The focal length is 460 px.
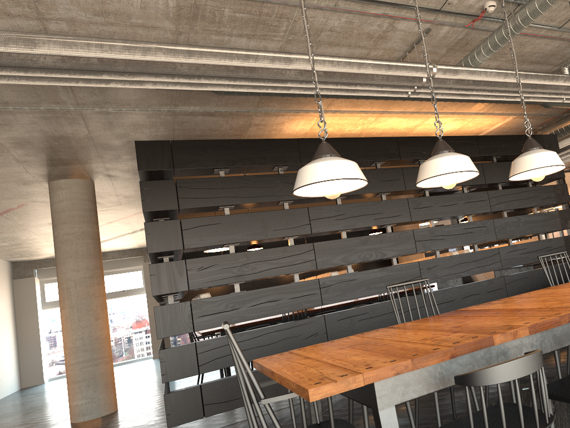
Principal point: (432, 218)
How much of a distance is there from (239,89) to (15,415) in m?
7.41

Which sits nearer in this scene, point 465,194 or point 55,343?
point 465,194

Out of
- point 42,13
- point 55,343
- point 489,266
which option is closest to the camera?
point 42,13

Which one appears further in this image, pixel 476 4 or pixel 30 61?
pixel 476 4

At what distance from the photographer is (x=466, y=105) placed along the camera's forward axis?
6.09 metres

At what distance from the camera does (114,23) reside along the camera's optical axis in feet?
10.3

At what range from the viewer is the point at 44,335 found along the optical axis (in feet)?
39.6

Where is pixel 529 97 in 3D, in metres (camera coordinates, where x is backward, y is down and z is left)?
(-5.12, -1.34, -1.08)

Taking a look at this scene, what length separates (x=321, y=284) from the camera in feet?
16.1

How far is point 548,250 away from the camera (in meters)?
6.56

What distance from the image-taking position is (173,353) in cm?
415

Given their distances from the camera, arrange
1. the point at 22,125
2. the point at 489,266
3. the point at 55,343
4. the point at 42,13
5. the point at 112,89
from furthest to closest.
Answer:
1. the point at 55,343
2. the point at 489,266
3. the point at 22,125
4. the point at 112,89
5. the point at 42,13

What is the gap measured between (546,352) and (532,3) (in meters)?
2.64

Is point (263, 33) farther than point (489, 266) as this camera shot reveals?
No

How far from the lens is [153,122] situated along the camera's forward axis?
4.84 metres

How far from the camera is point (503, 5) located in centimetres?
301

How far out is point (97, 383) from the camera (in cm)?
590

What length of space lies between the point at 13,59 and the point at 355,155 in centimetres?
310

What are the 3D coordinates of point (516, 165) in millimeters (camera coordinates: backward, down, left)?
(-2823, -322, -514)

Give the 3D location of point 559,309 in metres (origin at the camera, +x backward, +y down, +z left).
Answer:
(-2.27, 0.44, -0.62)

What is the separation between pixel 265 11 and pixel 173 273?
2.50 m

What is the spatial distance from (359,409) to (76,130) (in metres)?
3.97

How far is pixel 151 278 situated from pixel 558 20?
4366 millimetres
